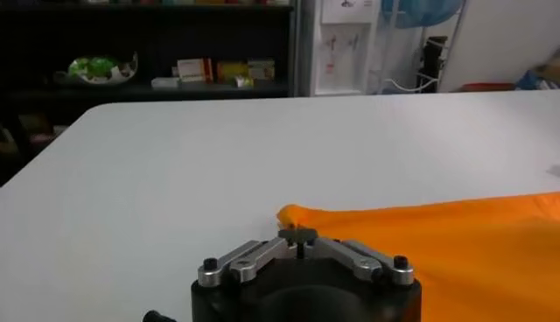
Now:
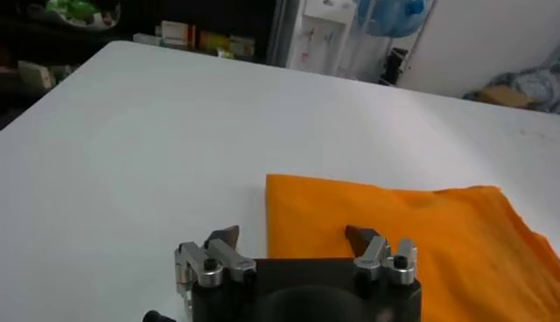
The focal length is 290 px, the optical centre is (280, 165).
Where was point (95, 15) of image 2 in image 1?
[113, 69]
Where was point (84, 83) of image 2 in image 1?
[33, 180]
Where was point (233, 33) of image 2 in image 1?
[250, 58]
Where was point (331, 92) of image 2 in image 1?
[374, 119]
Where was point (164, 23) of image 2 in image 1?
[179, 62]
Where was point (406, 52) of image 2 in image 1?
[445, 38]
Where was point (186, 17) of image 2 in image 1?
[201, 53]
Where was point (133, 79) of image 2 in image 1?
[103, 158]
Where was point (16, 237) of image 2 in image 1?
out of view
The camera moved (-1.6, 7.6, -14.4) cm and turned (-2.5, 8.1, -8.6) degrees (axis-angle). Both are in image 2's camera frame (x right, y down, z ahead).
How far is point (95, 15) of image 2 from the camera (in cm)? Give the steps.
Match in image 1: (113, 69)
Lens distortion: small
Without the rotation = (113, 69) rotated by (2.5, -8.1, 8.6) degrees = (69, 14)
Disparity in x = 69 - 95 = -26 px
Pixels from centre = 69 - 280 = -211 px
Depth = (focal length · move right - pixels from centre · move ahead) / disparity = (290 · (-1.6) - (-211) · (-14.4)) / (-26) = (-464 - 3038.4) / (-26) = -3502.4 / (-26) = 134.7 cm
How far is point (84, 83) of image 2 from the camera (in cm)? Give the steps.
Match in image 1: (33, 180)
Lens distortion: small
Without the rotation = (33, 180) rotated by (2.5, -8.1, 8.6) degrees = (-47, 123)
Disparity in x = -47 - 84 = -131 px
Pixels from centre = -47 - 280 = -327 px
Depth = (focal length · move right - pixels from centre · move ahead) / disparity = (290 · (-1.6) - (-327) · (-14.4)) / (-131) = (-464 - 4708.8) / (-131) = -5172.8 / (-131) = 39.5 cm
